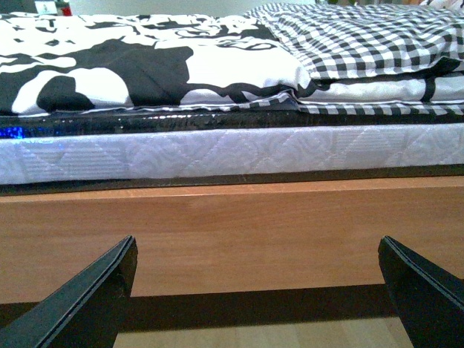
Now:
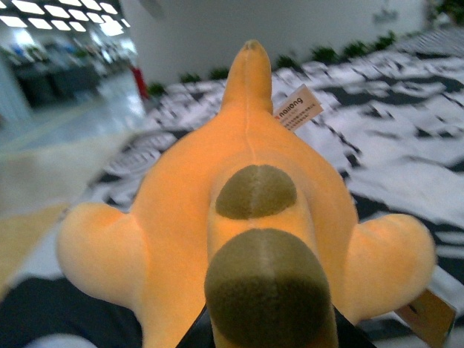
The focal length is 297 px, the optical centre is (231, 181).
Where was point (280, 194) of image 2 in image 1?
moved
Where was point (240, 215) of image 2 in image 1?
moved
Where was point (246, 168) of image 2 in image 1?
moved
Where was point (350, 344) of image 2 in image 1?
on the gripper
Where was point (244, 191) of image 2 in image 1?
moved
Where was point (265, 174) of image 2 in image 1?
moved
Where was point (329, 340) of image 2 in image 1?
on the gripper
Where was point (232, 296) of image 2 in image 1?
on the gripper
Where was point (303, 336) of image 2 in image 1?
on the gripper
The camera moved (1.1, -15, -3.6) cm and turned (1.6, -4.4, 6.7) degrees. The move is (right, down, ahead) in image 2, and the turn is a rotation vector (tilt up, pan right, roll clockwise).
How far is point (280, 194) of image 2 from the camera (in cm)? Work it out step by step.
Same point in image 1: it moved, so can't triangulate
Depth by eye ≈ 7.5 cm
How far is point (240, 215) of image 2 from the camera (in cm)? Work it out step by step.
Same point in image 1: it moved, so can't triangulate
Depth by eye ≈ 7.4 cm
